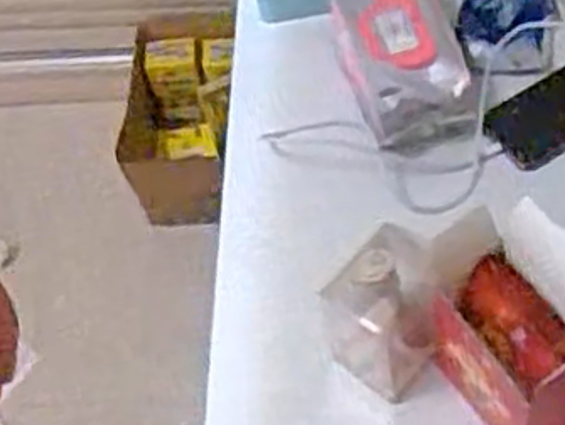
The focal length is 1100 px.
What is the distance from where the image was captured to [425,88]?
112.9 cm

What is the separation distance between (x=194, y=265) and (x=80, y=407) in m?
0.350

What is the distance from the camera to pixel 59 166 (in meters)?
2.404

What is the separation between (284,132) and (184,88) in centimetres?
114.6

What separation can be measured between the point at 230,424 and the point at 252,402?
0.098ft

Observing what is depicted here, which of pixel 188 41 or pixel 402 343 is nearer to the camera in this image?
pixel 402 343

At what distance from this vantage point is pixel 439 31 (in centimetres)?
116.0

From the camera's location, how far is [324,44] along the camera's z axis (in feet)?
4.085

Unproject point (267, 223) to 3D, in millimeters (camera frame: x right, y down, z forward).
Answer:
(-16, 11, 1169)

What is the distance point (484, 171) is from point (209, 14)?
4.045ft

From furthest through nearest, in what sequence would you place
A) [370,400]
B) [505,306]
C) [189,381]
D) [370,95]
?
[189,381] → [370,95] → [370,400] → [505,306]

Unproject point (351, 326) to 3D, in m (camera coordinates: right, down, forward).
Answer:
(0.068, 0.111, 1.079)

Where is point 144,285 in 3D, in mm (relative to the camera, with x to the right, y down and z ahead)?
(-279, 148, 2264)

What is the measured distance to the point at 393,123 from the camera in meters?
1.148

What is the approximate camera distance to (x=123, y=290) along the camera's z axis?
2268mm

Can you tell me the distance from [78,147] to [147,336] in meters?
0.466

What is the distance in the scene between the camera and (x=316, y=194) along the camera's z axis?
117.0cm

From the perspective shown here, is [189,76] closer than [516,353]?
No

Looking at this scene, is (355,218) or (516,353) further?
(355,218)

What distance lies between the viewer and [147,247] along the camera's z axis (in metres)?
2.292

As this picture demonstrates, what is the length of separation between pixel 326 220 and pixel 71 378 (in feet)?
3.837

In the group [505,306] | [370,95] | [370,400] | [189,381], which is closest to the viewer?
[505,306]

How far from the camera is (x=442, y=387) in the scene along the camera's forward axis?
3.352 ft
